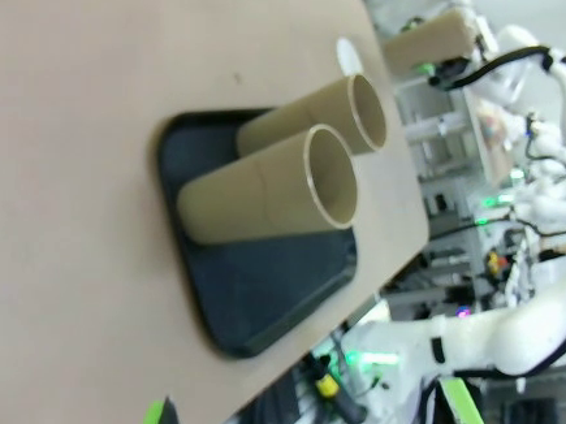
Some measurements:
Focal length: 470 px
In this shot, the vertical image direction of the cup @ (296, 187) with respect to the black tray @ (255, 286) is up.
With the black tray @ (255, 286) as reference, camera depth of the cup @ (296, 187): closer.
